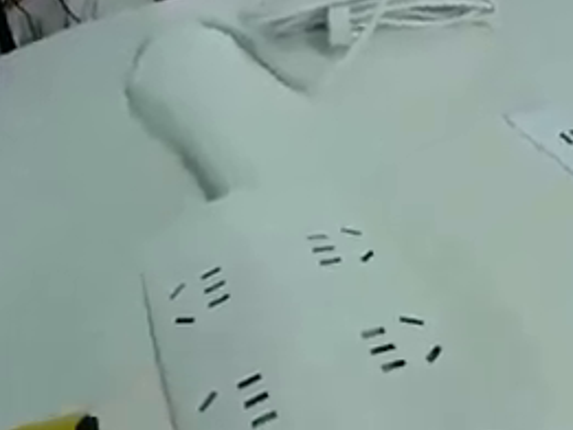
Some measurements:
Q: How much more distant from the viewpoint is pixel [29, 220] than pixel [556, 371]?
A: Depth difference is 11.0 centimetres.
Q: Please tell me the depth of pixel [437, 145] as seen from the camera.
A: Maybe 25.2 centimetres.
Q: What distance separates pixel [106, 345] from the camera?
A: 18.1 centimetres.
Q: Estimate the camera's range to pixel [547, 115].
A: It's about 26.5 centimetres away.
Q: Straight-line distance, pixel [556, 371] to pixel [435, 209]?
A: About 9.8 centimetres.
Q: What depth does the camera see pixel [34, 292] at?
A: Maybe 20.9 centimetres.
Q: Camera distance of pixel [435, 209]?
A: The camera is 21.4 centimetres from pixel [435, 209].
